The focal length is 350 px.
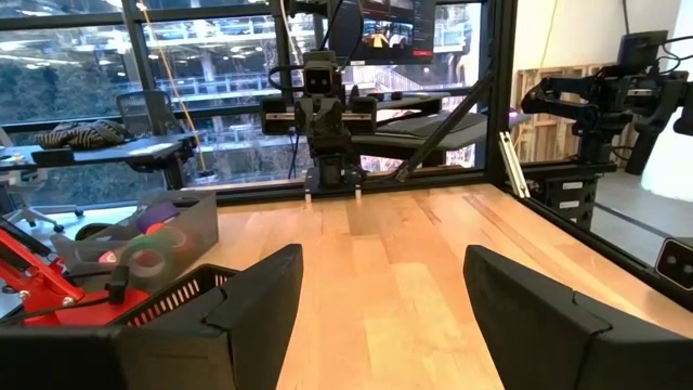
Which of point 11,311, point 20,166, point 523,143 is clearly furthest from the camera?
point 523,143

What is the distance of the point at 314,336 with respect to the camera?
355 millimetres

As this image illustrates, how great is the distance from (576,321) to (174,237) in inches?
19.67

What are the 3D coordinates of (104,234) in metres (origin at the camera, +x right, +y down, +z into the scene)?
(-0.380, 0.055, 0.537)

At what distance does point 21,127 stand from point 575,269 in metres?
4.630

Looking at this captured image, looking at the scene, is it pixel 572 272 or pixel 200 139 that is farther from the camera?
pixel 200 139

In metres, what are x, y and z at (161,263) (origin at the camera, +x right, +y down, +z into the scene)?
(-0.243, 0.084, 0.451)

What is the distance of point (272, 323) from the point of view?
0.079m

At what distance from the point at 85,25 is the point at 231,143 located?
1653 millimetres

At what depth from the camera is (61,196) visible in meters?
3.375

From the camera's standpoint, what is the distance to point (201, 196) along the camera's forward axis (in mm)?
587

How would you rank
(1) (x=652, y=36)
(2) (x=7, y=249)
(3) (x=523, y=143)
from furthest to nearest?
(3) (x=523, y=143) → (1) (x=652, y=36) → (2) (x=7, y=249)

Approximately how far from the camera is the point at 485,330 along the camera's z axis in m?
0.092

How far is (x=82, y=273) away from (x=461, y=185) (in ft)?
2.263

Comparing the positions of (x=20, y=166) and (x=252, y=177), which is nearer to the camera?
(x=20, y=166)

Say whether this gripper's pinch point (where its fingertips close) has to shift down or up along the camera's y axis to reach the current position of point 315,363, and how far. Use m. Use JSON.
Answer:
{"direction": "down", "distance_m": 0.132}

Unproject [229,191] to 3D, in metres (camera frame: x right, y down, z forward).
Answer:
(-0.282, -0.018, 0.817)

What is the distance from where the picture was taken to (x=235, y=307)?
0.215ft

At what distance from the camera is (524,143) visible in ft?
10.852

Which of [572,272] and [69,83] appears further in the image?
[69,83]

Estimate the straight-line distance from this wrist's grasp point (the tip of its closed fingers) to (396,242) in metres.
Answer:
0.438

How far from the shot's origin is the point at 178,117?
137.68 inches

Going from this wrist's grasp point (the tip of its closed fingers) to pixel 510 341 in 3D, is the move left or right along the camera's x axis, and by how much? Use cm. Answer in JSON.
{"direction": "right", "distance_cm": 2.7}

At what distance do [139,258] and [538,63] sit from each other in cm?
368.4

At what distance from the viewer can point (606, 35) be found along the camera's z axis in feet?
10.337

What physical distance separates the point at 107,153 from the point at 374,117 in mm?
1963

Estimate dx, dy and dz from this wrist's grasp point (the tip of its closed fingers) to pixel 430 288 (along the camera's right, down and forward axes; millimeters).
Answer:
(86, 88, 309)
